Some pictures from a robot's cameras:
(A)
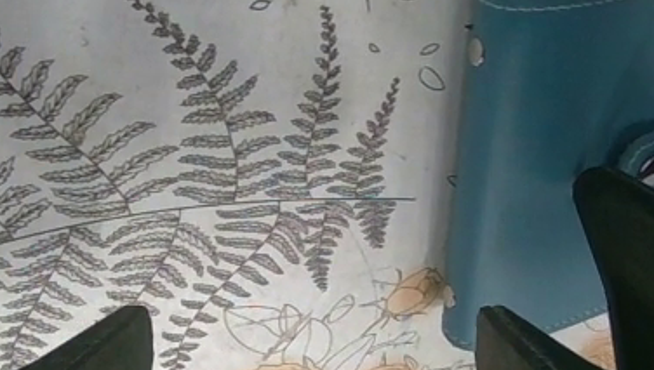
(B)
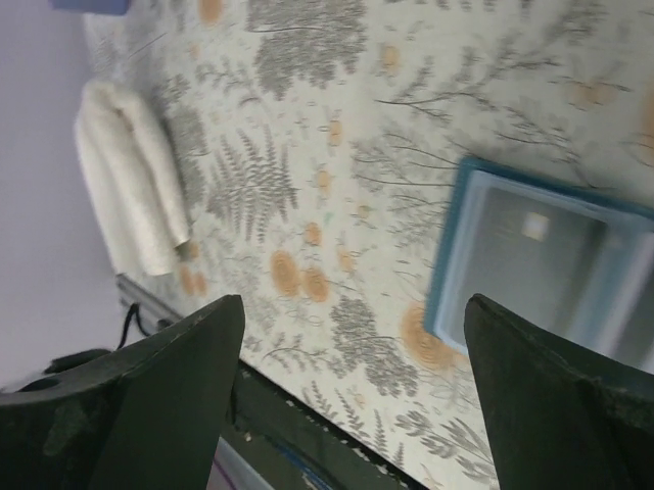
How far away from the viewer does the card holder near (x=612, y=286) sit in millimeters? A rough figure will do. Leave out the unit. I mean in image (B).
168

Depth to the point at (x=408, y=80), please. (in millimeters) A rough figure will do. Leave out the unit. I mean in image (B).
238

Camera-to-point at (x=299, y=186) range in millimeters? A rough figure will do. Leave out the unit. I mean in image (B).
332

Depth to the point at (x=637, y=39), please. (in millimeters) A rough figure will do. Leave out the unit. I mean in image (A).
180

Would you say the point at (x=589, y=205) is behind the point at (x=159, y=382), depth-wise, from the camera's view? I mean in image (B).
Yes.

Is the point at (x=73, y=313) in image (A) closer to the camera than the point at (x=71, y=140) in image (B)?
Yes.

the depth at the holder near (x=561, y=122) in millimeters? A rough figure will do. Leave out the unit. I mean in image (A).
184

